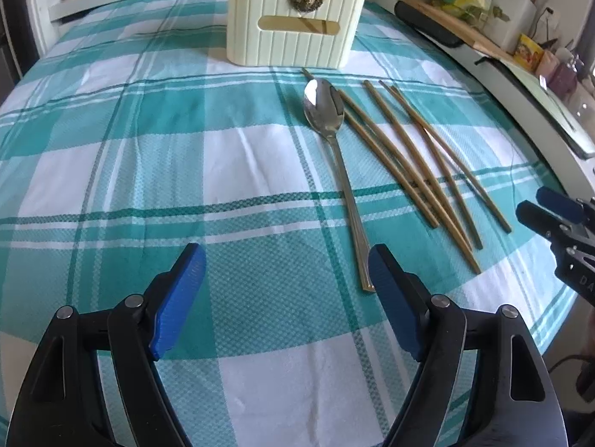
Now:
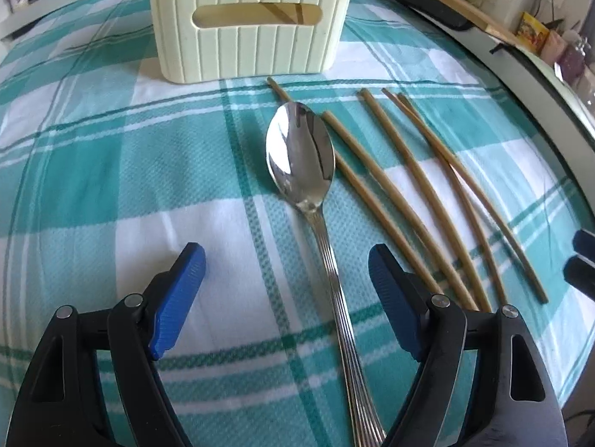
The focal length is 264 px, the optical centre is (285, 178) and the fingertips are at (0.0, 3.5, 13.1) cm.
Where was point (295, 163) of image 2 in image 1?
[321, 109]
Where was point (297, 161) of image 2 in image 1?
[322, 108]
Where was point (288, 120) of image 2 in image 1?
[317, 86]
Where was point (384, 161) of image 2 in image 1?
[376, 120]
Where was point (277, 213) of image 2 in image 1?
[308, 135]
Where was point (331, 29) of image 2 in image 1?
[345, 39]
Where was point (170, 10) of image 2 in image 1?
[244, 16]
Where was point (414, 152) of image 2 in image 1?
[398, 119]
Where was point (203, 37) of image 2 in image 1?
[263, 36]
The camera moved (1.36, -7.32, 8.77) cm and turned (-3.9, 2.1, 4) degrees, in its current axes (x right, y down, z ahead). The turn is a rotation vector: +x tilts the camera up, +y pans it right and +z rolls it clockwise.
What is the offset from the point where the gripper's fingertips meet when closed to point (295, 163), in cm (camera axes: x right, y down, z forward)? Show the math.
In image 1: (321, 109)
Lens distortion: small
Without the rotation = (321, 109) rotated by (3.9, -2.1, -4) degrees = (306, 88)
Disparity in y = 88 − 163 = -75 px
Pixels from centre = 88 − 178 = -90 px
Depth = (focal length × move down − pixels from centre × move ahead) ÷ disparity = (264 × (-7.32) − (-90) × 8.77) ÷ (-75) = (-1932.48 − (-789.3)) ÷ (-75) = -1143.18 ÷ (-75) = 15.2 cm
Right of the camera = (x − centre x) × depth ÷ focal length = (295 − 285) × 15.2 ÷ 264 = 0.6 cm
Down from the camera = (y − centre y) × depth ÷ focal length = (163 − 178) × 15.2 ÷ 264 = -0.9 cm
Offset = (right, down, depth) − fingertips = (0.6, -0.9, 15.2) − (0.0, 3.5, 13.1) = (0.6, -4.4, 2.1) cm
Is that point where the fingertips would close? no
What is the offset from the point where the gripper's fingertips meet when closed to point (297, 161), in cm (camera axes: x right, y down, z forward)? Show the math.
In image 1: (322, 108)
Lens distortion: small
Without the rotation = (322, 108) rotated by (3.9, -2.1, -4) degrees = (307, 87)
Disparity in y = 87 − 161 = -74 px
Pixels from centre = 87 − 178 = -91 px
Depth = (focal length × move down − pixels from centre × move ahead) ÷ disparity = (264 × (-7.32) − (-91) × 8.77) ÷ (-74) = (-1932.48 − (-798.07)) ÷ (-74) = -1134.41 ÷ (-74) = 15.3 cm
Right of the camera = (x − centre x) × depth ÷ focal length = (297 − 285) × 15.3 ÷ 264 = 0.7 cm
Down from the camera = (y − centre y) × depth ÷ focal length = (161 − 178) × 15.3 ÷ 264 = -1.0 cm
Offset = (right, down, depth) − fingertips = (0.7, -1.0, 15.3) − (0.0, 3.5, 13.1) = (0.7, -4.5, 2.2) cm
Is that point where the fingertips would close? no
